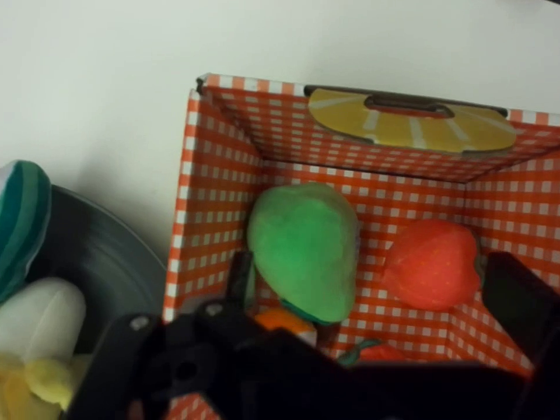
depth of the checked box at <219, 221>
Reply in plain English.
Answer: Around 218 mm.
Between the pear at <303, 245> and the spot at <79, 267>, how much farther out is the latter? Reply in plain English.
Answer: Around 67 mm deeper.
Find the distance between the spot at <489, 170> and the camera. Reply in plain English.
Answer: I'd say 243 mm.
Is the camera more than 100 mm away from the spot at <536, 46>? Reply YES or NO.
Answer: YES
Report the point-to-point distance between the spot at <286, 178> and the pear at <303, 245>. Reply in plain English.
Answer: Roughly 68 mm.
Tell me the distance from the viewpoint to the strawberry at <435, 265>. Reply in plain English.
Answer: Somewhere near 220 mm.
How much farther off is the spot at <198, 24> than the spot at <95, 380>? Reply in plain English.
Answer: Close to 190 mm.
How far away from the viewer does the spot at <525, 302> sit? Reply in plain English.
Answer: Maybe 129 mm.
